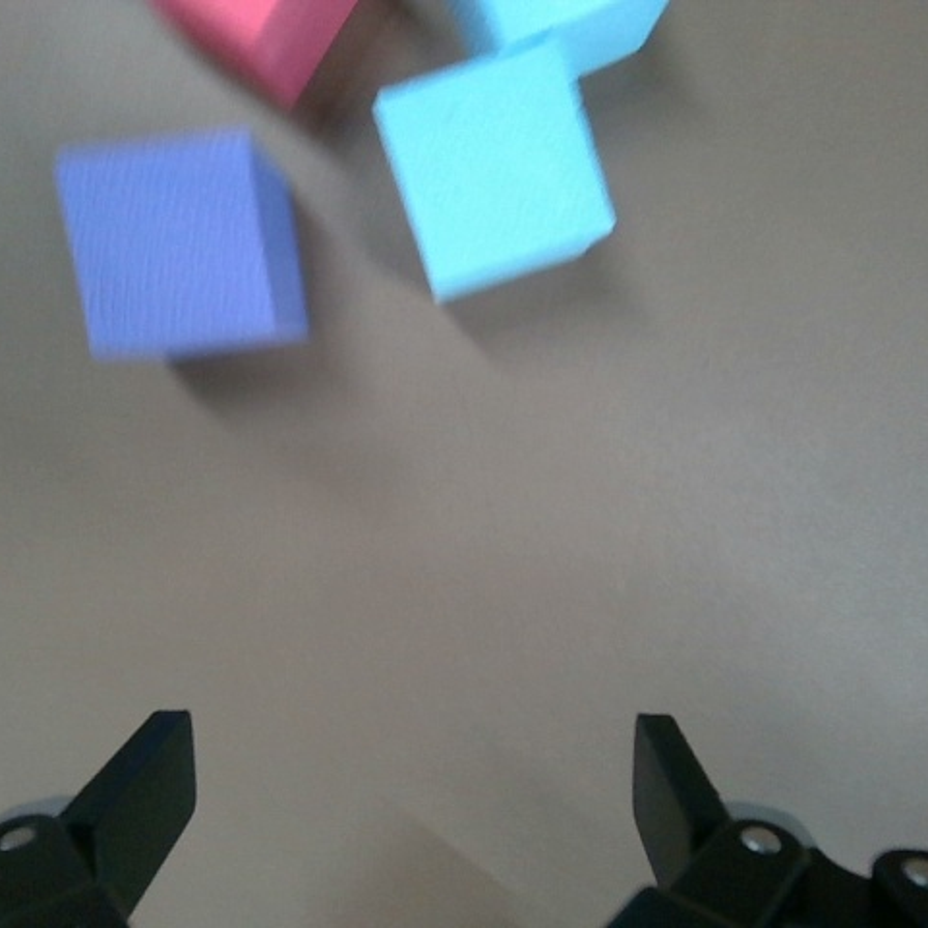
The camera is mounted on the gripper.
Q1. How far left or right, up or down, and forward or back must the fingertips move to reach the purple block at (180, 223)?
A1. To get to the purple block at (180, 223): 7.7 cm left, 13.3 cm up and 7.9 cm forward.

Q2. How far are the gripper fingertips from the light blue block at (486, 136)?
A2. Approximately 17.8 cm.

Q3. Move the end effector until it points at the pink block at (275, 43) — how far in each direction, sideways and vertical?
A3. Correction is 4.9 cm left and 19.3 cm up.

